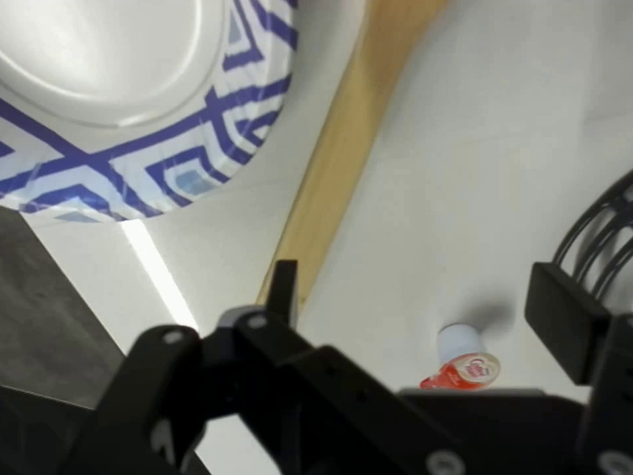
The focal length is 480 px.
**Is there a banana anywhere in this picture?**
No, there is no banana in the picture.

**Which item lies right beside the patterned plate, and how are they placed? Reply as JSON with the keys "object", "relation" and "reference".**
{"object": "wooden stick", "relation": "next to", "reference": "patterned plate"}

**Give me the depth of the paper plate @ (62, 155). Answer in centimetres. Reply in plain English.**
The depth is 18.8 cm.

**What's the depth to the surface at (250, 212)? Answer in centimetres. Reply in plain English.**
23.2 cm from the camera.

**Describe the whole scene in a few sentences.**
A black gripper reaches in from the bottom of the view over a white surface. A plate with a blue and white geometric rim is at the upper left, with a long piece of light wood near the middle. A small white and red container sits towards the bottom, and some black curved wires or prongs show at the right edge.

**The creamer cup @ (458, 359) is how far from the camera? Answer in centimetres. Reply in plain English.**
About 27.0 cm from the camera.

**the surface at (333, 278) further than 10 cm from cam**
yes

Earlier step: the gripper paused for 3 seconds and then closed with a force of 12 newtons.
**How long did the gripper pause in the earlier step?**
3 seconds

